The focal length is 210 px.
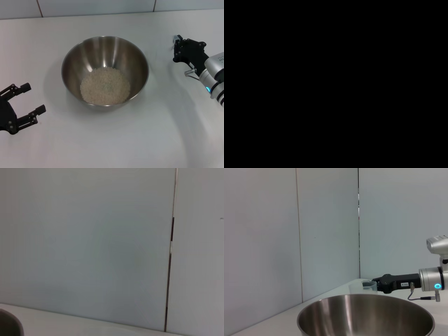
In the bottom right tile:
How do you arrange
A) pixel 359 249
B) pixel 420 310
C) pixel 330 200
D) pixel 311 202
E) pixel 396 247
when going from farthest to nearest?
1. pixel 359 249
2. pixel 396 247
3. pixel 330 200
4. pixel 311 202
5. pixel 420 310

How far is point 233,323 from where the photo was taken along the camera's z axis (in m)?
0.491

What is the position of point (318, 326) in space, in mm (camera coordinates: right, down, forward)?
(-29, 143, 415)

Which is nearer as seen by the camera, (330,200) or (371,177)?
(330,200)

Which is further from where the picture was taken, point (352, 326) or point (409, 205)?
point (409, 205)

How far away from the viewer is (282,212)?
1.976 ft

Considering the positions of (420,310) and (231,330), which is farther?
(231,330)

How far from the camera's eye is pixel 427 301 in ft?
2.174

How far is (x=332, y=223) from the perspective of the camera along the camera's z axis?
2.641ft

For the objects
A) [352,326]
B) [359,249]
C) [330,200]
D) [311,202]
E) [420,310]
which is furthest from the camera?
[359,249]

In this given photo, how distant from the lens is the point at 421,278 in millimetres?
500

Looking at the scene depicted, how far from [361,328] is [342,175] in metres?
0.619

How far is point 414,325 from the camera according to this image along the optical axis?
0.391 m

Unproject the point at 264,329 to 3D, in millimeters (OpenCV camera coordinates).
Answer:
(-163, 182, 511)

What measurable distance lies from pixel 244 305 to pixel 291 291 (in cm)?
15.0

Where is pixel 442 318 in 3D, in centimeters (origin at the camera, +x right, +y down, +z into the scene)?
(27.3, 16.4, 54.0)

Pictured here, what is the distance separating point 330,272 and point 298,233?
22.3 cm

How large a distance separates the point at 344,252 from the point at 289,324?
42.2cm

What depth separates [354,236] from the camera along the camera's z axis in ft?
3.126

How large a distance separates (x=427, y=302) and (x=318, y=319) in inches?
15.55

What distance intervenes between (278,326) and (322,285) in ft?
0.875

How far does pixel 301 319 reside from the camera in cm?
36.9

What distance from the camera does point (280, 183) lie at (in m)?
0.592
